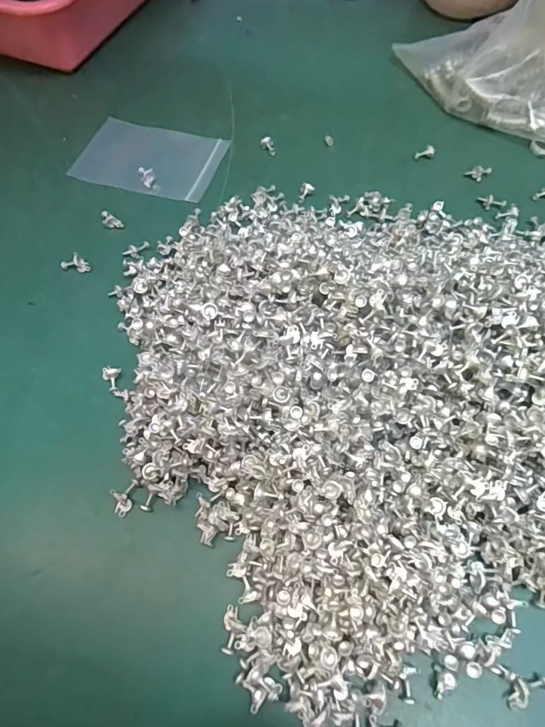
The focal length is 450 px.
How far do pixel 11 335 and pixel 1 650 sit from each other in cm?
19.1

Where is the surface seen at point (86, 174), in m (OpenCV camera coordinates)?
(-0.160, -0.162, 0.389)

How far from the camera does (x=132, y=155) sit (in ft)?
1.299

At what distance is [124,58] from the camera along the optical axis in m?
0.469

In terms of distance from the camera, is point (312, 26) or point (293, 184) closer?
point (293, 184)

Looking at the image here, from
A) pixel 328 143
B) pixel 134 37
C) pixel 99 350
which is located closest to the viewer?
pixel 99 350

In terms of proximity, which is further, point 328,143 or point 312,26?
point 312,26

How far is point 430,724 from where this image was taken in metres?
0.204

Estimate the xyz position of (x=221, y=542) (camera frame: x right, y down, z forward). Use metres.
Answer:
(-0.028, 0.096, 0.243)

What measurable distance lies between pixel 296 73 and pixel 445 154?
180mm

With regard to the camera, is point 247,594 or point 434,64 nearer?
point 247,594

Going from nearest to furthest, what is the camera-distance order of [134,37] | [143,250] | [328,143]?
[143,250] < [328,143] < [134,37]

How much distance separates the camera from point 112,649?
0.714 feet

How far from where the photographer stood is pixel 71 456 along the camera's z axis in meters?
0.273

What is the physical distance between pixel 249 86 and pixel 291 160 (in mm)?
117

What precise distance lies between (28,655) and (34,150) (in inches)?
15.40

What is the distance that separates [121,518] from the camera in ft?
0.824

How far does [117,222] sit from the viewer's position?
360mm

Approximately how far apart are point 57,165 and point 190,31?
23.1 cm

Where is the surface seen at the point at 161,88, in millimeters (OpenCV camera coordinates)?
(-110, -273, 450)

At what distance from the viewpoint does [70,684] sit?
21.2 centimetres

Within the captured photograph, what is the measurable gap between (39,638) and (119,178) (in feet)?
1.099

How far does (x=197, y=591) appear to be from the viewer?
23.1 cm
